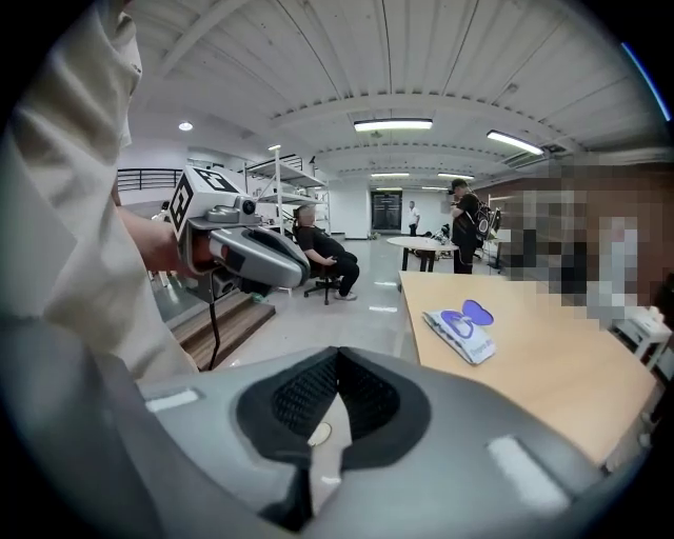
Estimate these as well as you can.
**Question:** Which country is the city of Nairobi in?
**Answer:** Kenya

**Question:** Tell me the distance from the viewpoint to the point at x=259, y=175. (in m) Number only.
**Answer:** 2.23

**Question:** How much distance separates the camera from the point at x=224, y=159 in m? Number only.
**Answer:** 6.62

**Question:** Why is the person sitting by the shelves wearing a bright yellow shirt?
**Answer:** The seated person's shirt is actually black, not yellow.

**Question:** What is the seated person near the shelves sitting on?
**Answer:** An office chair

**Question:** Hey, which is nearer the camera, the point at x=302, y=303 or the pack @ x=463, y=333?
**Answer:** pack @ x=463, y=333

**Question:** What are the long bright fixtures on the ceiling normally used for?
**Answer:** They are used to light up the room.

